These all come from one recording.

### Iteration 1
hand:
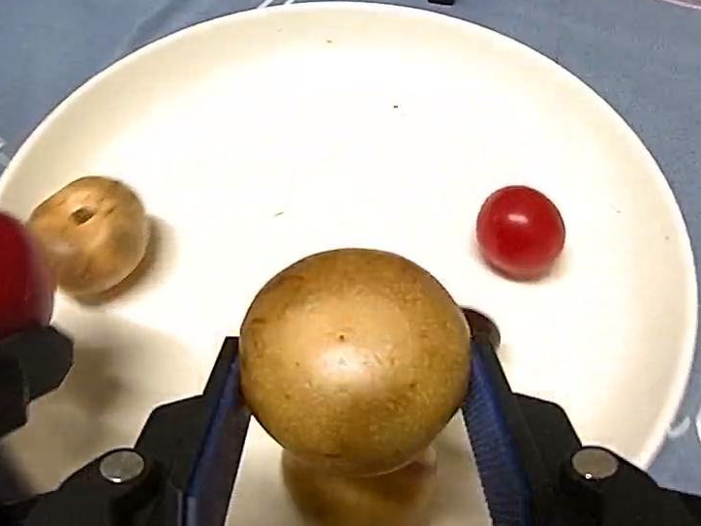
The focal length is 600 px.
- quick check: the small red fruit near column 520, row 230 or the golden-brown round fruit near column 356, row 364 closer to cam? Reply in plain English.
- The golden-brown round fruit is closer to the camera.

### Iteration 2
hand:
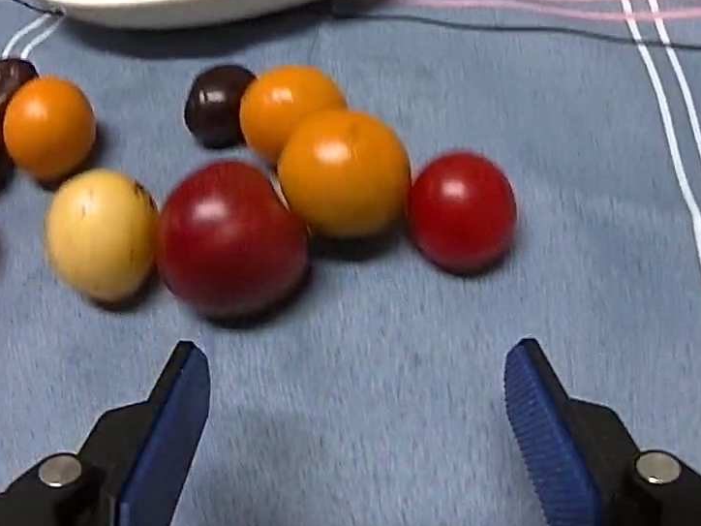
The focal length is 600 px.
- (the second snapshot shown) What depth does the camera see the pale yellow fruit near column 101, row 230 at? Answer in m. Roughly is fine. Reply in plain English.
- The camera is 0.15 m from the pale yellow fruit near column 101, row 230.
